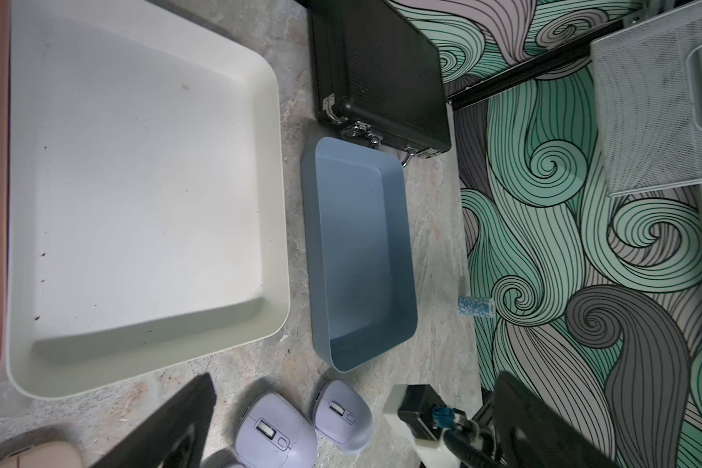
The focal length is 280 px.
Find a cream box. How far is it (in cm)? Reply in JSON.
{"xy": [149, 185], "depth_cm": 24.2}
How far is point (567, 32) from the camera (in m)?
0.577
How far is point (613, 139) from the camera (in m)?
0.531
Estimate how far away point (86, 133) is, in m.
0.217
